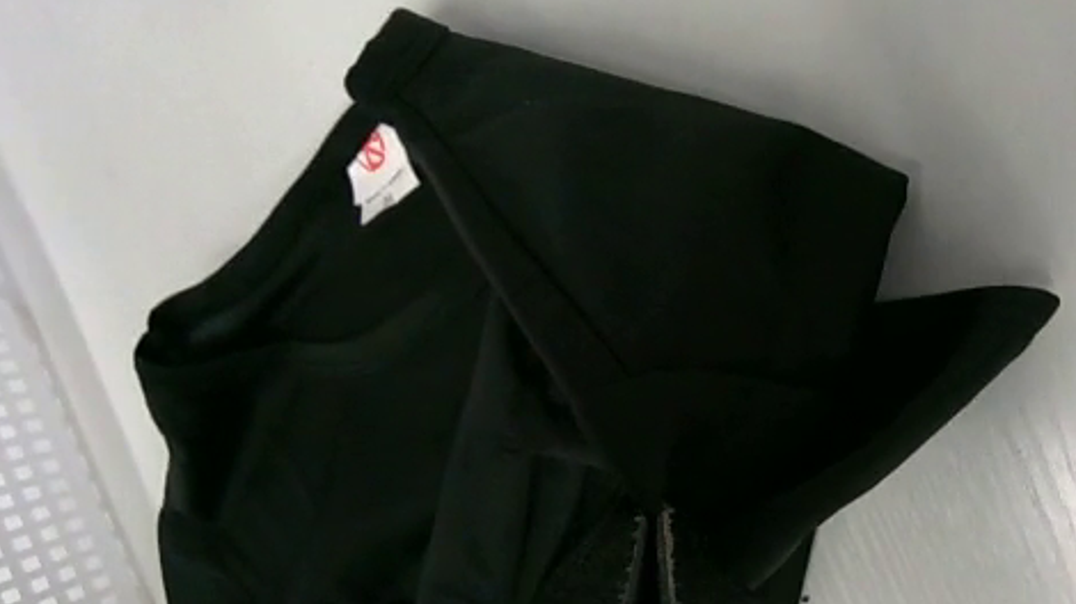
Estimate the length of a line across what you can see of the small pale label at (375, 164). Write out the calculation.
True size: about 2.3 cm
Edge pixels: (366, 139), (390, 206)
Size in the image = sqrt((390 - 366)^2 + (206 - 139)^2) = 71 px
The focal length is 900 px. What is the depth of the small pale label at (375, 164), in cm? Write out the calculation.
Distance from the camera = focal length * true size / size in the image = 900 * 2.3 / 71 = 29.2 cm
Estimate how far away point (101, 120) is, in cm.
38.0
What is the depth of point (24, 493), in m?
0.429
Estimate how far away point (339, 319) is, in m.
0.320
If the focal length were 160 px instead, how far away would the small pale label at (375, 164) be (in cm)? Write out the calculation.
Distance from the camera = focal length * true size / size in the image = 160 * 2.3 / 71 = 5.2 cm
